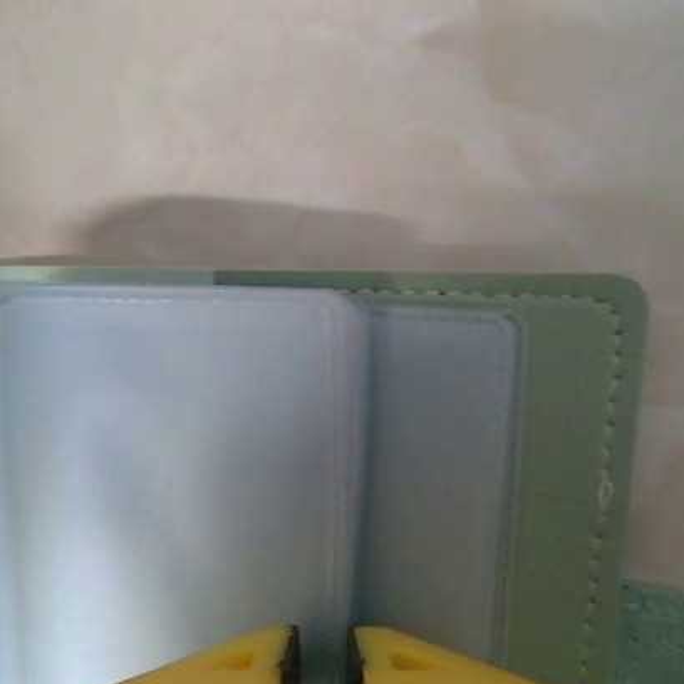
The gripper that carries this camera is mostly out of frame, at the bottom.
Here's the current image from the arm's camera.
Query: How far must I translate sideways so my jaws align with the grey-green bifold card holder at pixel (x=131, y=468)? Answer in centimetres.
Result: left: 2.9 centimetres
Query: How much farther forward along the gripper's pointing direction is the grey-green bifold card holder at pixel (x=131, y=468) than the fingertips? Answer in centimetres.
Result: 1.6 centimetres
